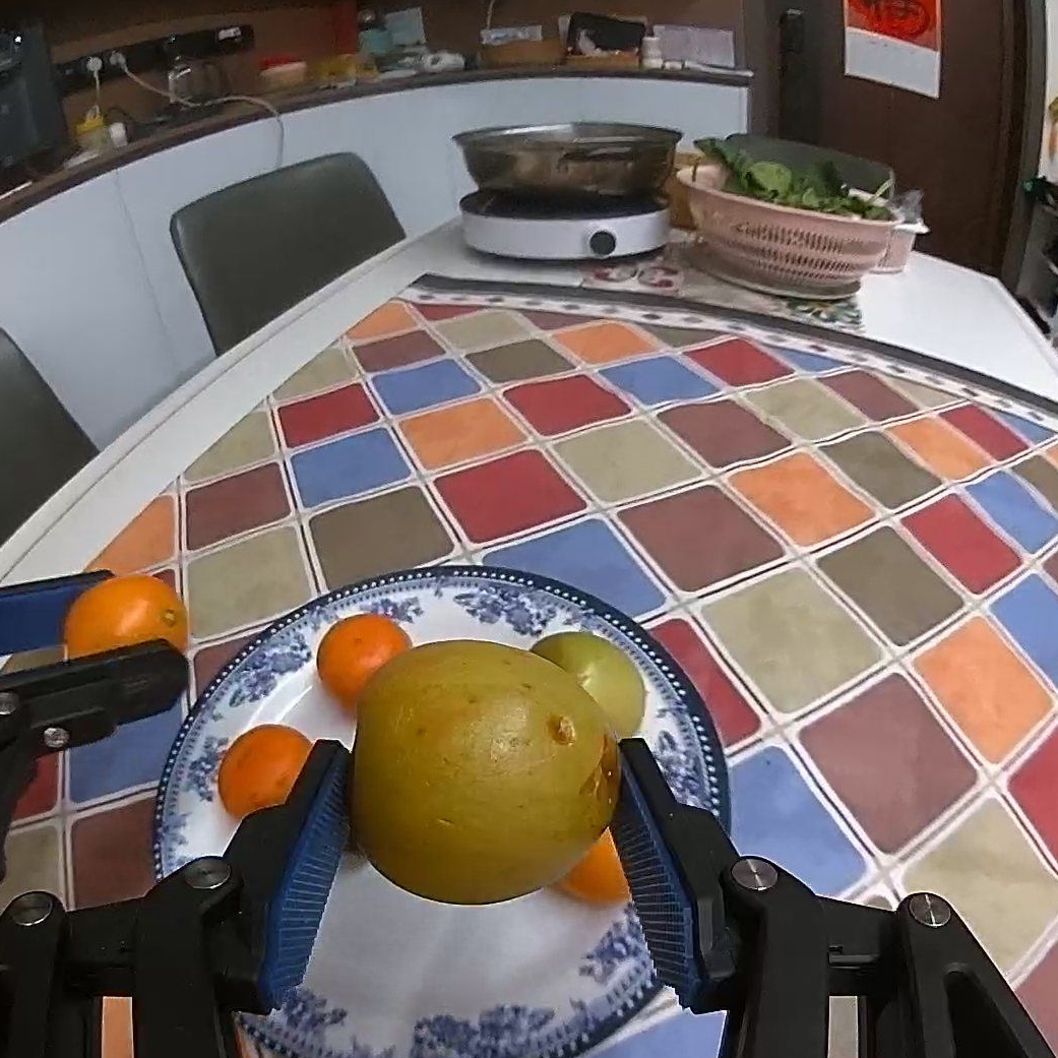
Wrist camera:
Q: Starting at the camera, which would the arm touch after the shorter straight move, the green fruit located at <590, 658> or the large green-yellow fruit located at <483, 758>?
A: The large green-yellow fruit
Q: In 'the green fruit located at <590, 658> is ___ the camera than the large green-yellow fruit located at <483, 758>', which phrase, closer to or farther from, would make the sentence wrong?
A: Closer to
